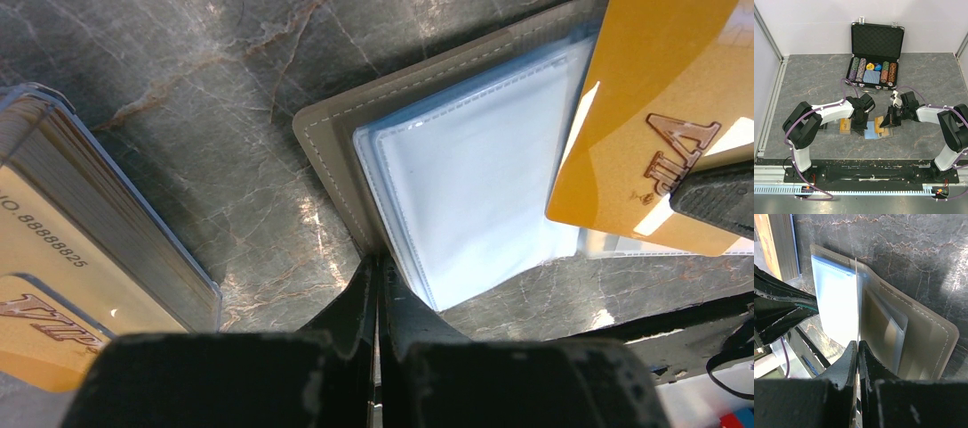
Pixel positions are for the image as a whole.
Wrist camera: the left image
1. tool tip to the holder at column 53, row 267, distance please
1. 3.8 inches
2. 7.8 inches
1.
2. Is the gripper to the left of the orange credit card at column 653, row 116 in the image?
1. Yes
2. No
1.
